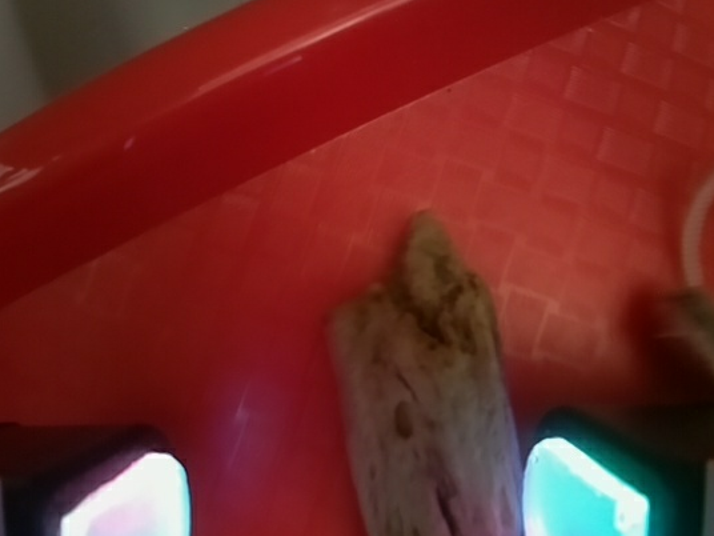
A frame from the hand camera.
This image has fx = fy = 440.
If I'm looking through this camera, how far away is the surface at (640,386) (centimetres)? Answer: Maybe 8.2 cm.
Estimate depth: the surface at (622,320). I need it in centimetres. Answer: 8.4 cm or so.
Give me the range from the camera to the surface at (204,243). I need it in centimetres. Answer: 8.3 cm from the camera.
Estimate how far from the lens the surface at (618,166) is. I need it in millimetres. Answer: It's roughly 88 mm from the lens.
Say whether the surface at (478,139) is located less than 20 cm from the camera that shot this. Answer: Yes.
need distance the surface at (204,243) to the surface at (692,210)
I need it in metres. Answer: Approximately 0.097 m.
